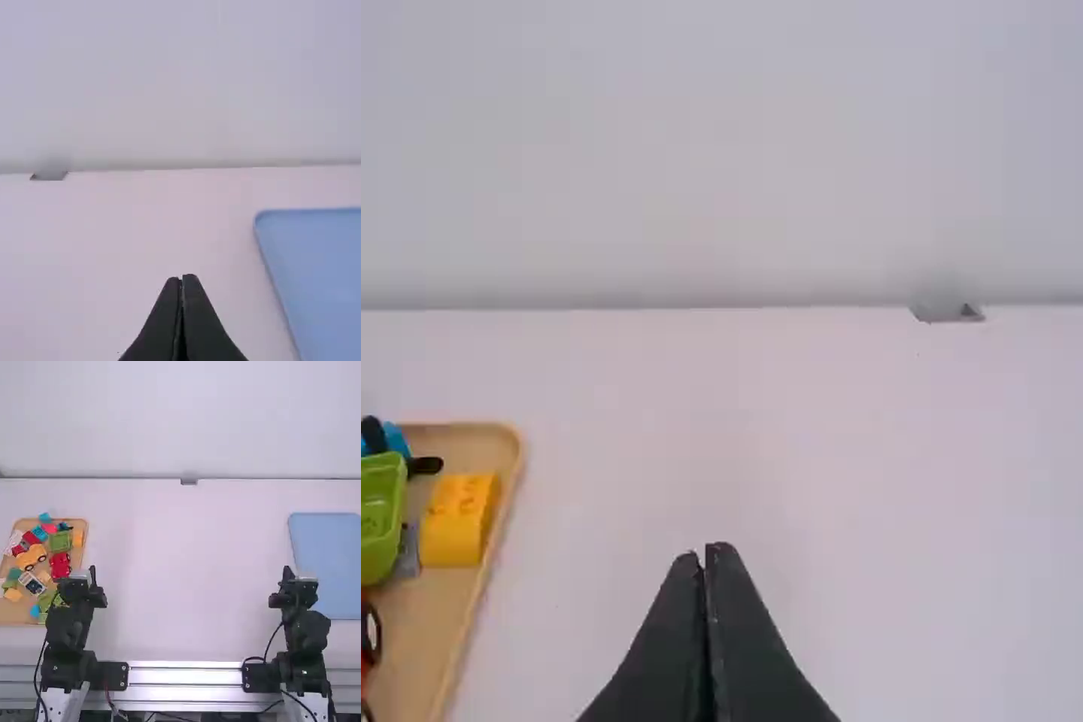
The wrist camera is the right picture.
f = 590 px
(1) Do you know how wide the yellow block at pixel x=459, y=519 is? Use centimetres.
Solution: 3.6 centimetres
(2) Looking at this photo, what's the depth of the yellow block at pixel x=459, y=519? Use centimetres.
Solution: 31.5 centimetres
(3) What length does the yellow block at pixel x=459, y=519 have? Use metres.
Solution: 0.052 metres
